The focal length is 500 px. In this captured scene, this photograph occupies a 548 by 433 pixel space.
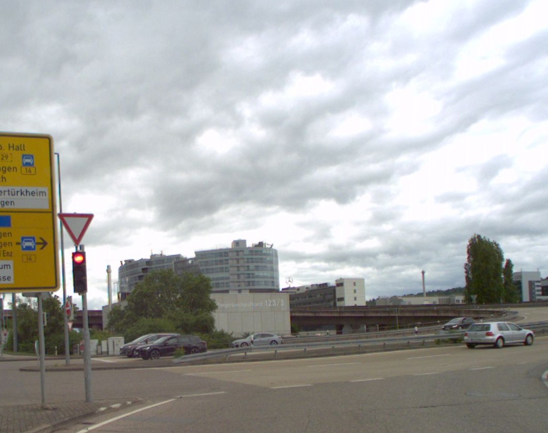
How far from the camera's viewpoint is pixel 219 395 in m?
12.2

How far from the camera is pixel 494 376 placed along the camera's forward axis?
16.7 meters

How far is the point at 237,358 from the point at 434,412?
1805 cm

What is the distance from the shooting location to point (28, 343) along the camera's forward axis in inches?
2226

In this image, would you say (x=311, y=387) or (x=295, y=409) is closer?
(x=295, y=409)

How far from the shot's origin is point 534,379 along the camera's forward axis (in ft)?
52.4

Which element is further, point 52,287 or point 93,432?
point 52,287

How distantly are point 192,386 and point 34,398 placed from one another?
476 cm

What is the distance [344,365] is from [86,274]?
1477 cm

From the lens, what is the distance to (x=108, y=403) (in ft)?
31.6

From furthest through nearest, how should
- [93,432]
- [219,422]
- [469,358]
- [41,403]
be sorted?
[469,358] > [41,403] > [219,422] > [93,432]

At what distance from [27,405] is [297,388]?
23.5 feet

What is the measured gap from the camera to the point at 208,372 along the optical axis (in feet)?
63.6

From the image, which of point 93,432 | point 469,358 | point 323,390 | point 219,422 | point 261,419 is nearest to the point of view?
point 93,432

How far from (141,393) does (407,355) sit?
18202 millimetres

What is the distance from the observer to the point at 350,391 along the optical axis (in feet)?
42.7

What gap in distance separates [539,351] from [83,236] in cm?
2340

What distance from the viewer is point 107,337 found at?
50522 mm

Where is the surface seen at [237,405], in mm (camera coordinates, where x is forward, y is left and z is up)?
(10371, 711, -3869)

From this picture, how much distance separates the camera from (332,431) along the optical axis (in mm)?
7643

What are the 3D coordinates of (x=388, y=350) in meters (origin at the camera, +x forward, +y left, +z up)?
(31.42, -6.47, -7.74)

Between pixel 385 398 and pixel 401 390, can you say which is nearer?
pixel 385 398

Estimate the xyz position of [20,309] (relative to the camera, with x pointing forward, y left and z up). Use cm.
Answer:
(5681, 3119, -1044)
